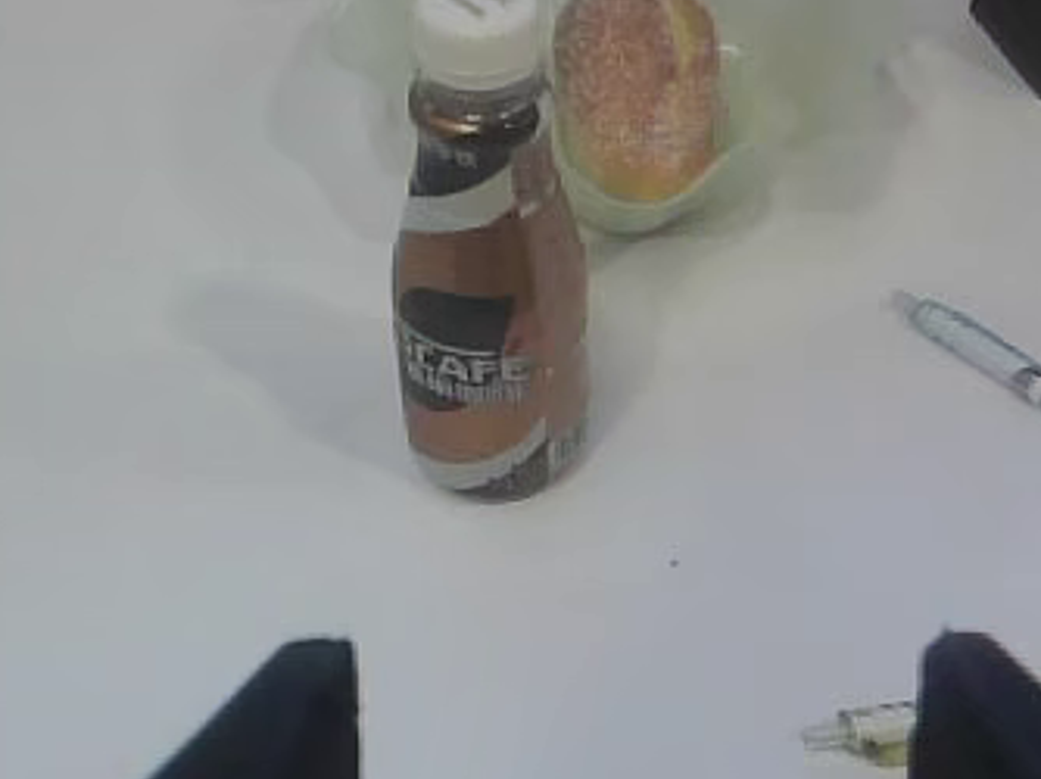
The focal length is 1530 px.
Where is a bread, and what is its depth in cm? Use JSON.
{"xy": [637, 57], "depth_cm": 54.8}
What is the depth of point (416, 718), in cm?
42.5
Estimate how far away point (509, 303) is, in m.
0.42
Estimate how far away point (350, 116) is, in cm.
62.2
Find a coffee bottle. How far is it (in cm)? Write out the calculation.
Location: (490, 253)
Edge pixels: (402, 236), (576, 231)
Span in pixels = sqrt((576 - 402)**2 + (236 - 231)**2) = 174 px
Actual span ~ 4.8 cm
Distance from the camera = focal length * actual span / span in pixels = 1530 * 4.8 / 174 = 42.2 cm
